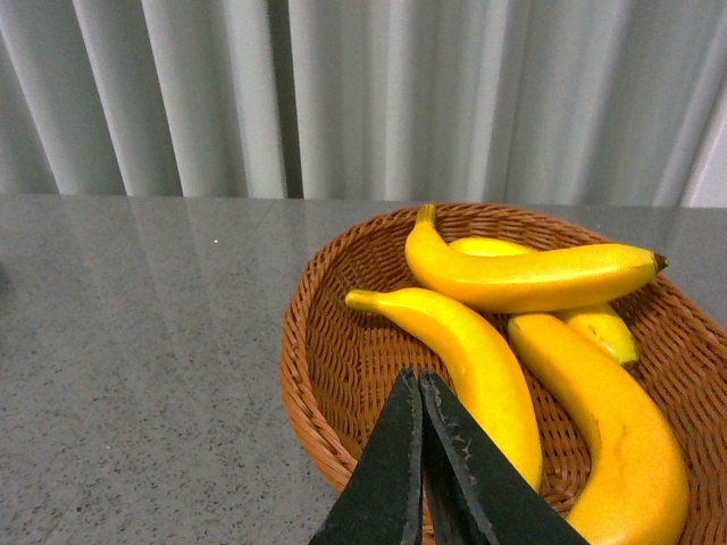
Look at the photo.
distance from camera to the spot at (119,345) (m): 0.350
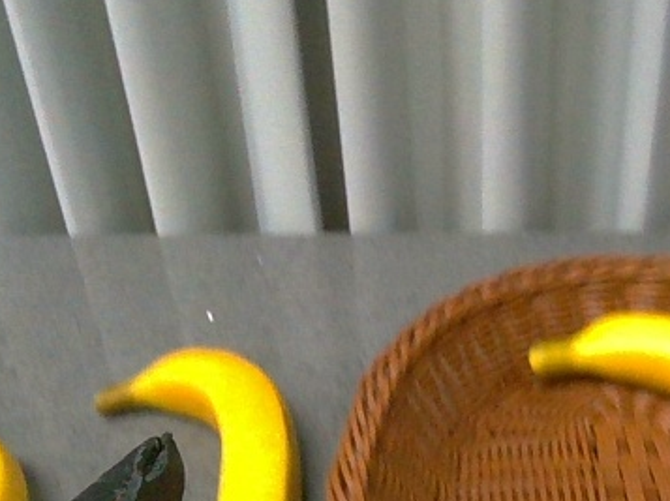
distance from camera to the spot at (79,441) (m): 0.418
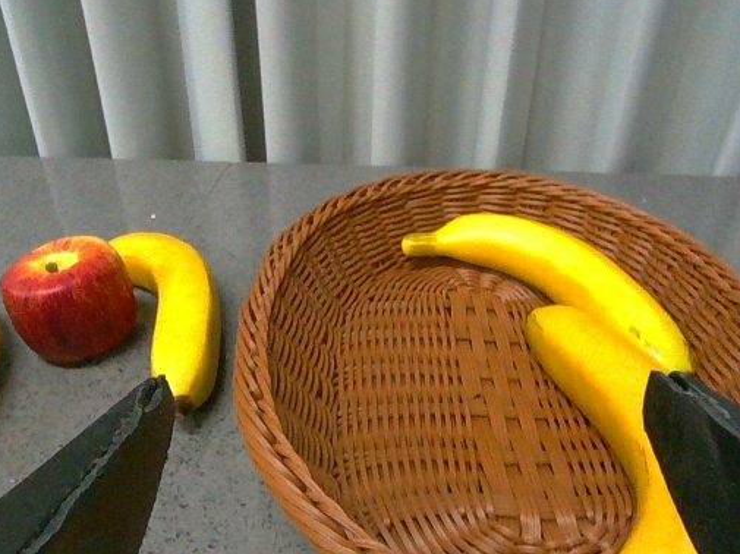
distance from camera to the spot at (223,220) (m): 0.501
